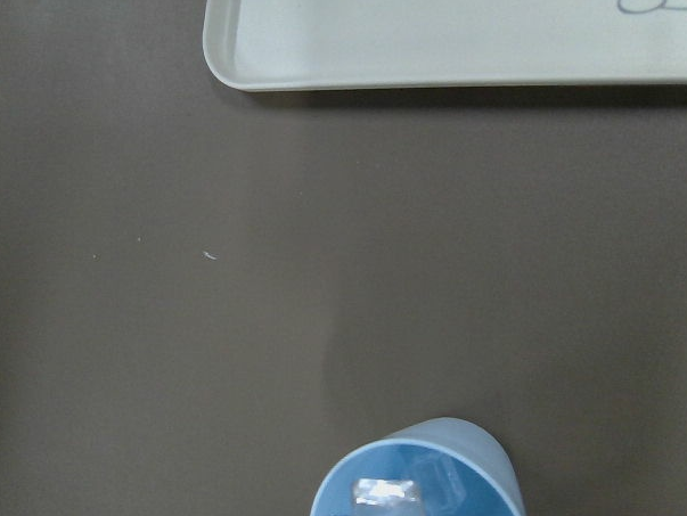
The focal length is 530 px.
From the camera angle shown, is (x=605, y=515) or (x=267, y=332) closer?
(x=605, y=515)

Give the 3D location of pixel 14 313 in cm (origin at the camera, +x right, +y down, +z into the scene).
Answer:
(-23.1, 3.9, 36.6)

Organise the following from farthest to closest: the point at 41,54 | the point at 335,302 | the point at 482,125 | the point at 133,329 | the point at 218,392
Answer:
1. the point at 41,54
2. the point at 133,329
3. the point at 218,392
4. the point at 335,302
5. the point at 482,125

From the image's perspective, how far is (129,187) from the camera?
0.336 meters

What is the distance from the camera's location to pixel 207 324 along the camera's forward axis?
308 mm

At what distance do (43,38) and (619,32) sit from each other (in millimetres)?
369

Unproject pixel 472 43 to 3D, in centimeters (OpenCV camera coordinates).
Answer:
(6.4, -10.6, 26.1)

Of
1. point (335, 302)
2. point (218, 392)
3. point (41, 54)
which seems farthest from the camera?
point (41, 54)

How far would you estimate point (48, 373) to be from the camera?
350 mm

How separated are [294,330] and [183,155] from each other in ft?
0.426

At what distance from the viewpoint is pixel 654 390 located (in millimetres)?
225

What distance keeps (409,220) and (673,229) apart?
116 mm

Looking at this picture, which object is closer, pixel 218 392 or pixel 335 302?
pixel 335 302

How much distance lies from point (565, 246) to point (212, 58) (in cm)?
21.9

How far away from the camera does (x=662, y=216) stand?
8.98 inches

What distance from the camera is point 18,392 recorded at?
1.178 ft

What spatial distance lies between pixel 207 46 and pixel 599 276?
244mm

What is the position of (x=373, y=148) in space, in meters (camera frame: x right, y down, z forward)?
(0.016, -0.058, 0.278)

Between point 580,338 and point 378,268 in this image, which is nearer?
point 580,338

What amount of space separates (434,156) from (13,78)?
0.321 m

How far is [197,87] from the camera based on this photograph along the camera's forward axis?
32.2 cm

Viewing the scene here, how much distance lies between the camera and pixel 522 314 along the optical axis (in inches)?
9.68

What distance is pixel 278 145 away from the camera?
29.9cm
